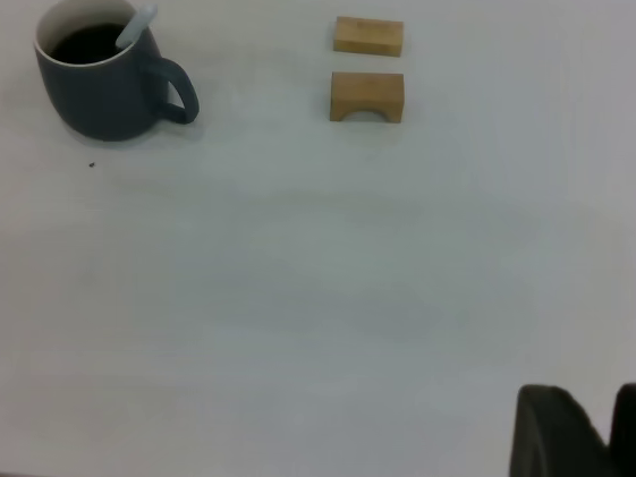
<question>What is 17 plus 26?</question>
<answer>17 plus 26 is 43.</answer>
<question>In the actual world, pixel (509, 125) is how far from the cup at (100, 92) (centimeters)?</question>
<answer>33.4 centimeters</answer>
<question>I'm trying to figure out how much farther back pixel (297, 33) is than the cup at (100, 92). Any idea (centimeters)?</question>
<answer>12.1 centimeters</answer>
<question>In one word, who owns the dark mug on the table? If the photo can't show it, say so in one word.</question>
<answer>Unknown</answer>
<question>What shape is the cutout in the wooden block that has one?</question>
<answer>The cutout is a shallow, rounded arch.</answer>
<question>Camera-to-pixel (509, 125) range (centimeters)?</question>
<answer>59.1 centimeters</answer>
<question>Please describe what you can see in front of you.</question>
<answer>I see a pale, mostly empty tabletop with a dark mug near the top left that has a light-colored utensil in it. Two small wooden blocks sit near the top middle, and dark gripper fingers show at the bottom right.</answer>
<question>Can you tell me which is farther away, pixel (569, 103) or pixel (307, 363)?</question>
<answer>pixel (569, 103)</answer>
